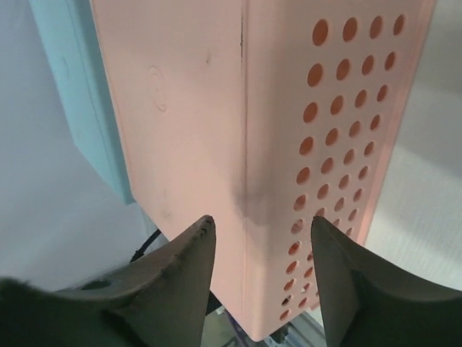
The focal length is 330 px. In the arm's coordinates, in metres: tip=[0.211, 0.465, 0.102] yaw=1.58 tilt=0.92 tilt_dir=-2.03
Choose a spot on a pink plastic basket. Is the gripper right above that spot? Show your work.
Pink plastic basket: pixel (189, 88)
Spot straight below the gripper: (266, 221)
Gap right in the picture ≈ -0.049 m
Gap up in the picture ≈ 0.051 m
Picture right, in the arm's axes = (cos(yaw), sin(yaw)) = (cos(1.58), sin(1.58)) = (-0.009, 1.000)
Picture up, in the arm's axes = (-sin(yaw), cos(yaw)) = (-1.000, -0.009)
Move = gap right * picture right + gap up * picture up = -0.049 * (-0.009, 1.000) + 0.051 * (-1.000, -0.009) = (-0.051, -0.049) m
New position = tip + move = (0.211, 0.465) + (-0.051, -0.049) = (0.160, 0.416) m
Length of the move = sqrt((-0.051)^2 + (-0.049)^2) = 0.071 m
Lined up (within 0.02 m)? 0.071 >= 0.02, so no
